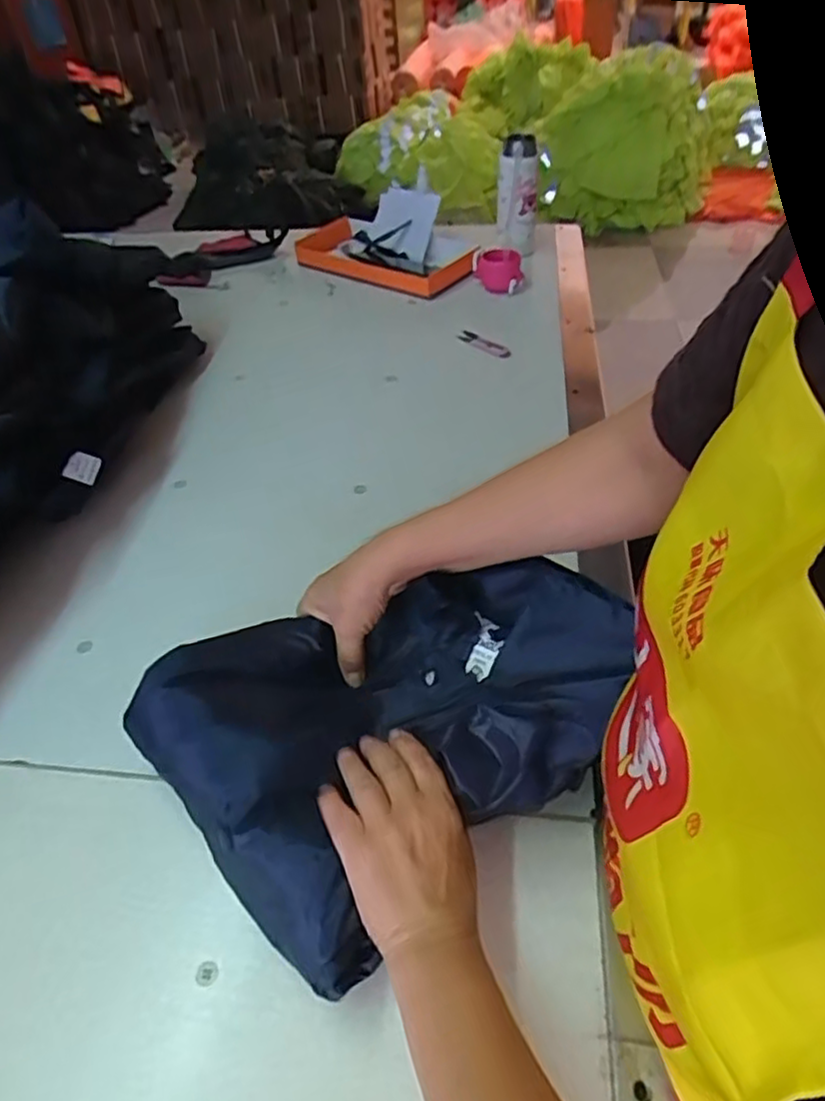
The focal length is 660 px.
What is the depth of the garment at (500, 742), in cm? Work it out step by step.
Edge pixels: (247, 915), (606, 588)
True span ~ 33.6 cm
Apparent span = sqrt((606 - 247)**2 + (915 - 588)**2) = 486 px
Distance = focal length * true span / apparent span = 660 * 33.6 / 486 = 45.6 cm
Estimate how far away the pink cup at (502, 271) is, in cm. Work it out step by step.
Edge pixels: (474, 272), (523, 272)
True span ~ 8.5 cm
Apparent span = 523 - 474 = 49 px
Distance = focal length * true span / apparent span = 660 * 8.5 / 49 = 114.5 cm
